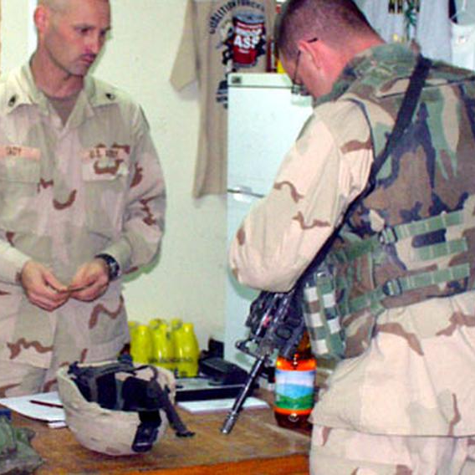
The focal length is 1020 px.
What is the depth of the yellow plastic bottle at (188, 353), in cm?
547.7
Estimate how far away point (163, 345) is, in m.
5.441
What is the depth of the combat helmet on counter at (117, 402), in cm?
206.2
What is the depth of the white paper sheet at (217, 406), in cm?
246.0
